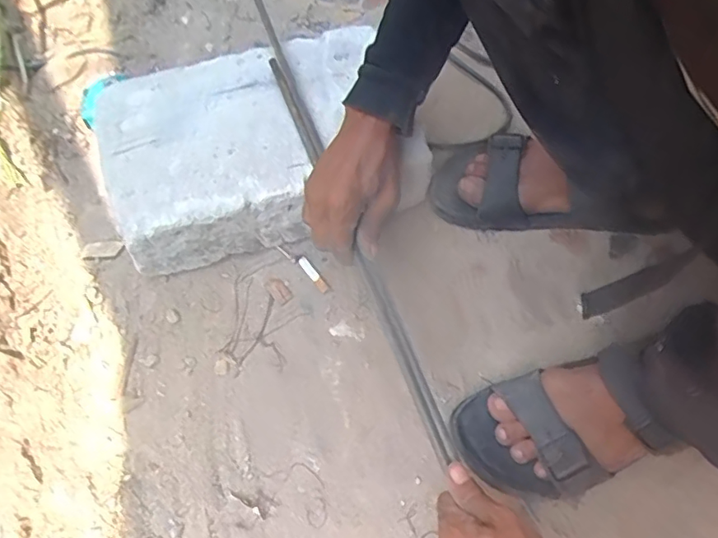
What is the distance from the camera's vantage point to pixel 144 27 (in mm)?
768

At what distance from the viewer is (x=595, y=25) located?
337 millimetres

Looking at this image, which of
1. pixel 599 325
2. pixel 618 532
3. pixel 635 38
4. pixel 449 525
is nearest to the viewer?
pixel 635 38

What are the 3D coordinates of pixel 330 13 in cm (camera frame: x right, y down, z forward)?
(-4.0, -35.8, 78.3)

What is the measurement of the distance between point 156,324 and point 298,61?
1.046ft

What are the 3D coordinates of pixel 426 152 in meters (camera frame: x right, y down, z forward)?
(0.068, -0.117, 0.561)

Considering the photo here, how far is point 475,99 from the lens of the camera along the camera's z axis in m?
0.707

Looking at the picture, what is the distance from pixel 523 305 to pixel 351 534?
0.285 m

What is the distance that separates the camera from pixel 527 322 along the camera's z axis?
585mm

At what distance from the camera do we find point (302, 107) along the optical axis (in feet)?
1.864

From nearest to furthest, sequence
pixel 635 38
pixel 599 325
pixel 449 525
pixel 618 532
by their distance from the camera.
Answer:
pixel 635 38
pixel 449 525
pixel 618 532
pixel 599 325

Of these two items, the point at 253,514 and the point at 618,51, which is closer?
the point at 618,51

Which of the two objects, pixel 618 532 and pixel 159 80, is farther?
pixel 159 80

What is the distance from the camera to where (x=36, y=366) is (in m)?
0.558

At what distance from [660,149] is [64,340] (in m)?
0.582

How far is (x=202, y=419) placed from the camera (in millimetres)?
552

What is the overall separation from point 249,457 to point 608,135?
42.7 centimetres

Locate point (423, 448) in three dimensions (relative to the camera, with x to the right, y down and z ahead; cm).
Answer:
(6.2, 17.3, 53.7)

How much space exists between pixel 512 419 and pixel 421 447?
9.1 cm

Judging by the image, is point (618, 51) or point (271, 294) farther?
point (271, 294)

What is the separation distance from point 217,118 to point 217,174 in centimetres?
6.8

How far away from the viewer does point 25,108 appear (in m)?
0.710

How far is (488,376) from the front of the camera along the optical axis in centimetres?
56.2
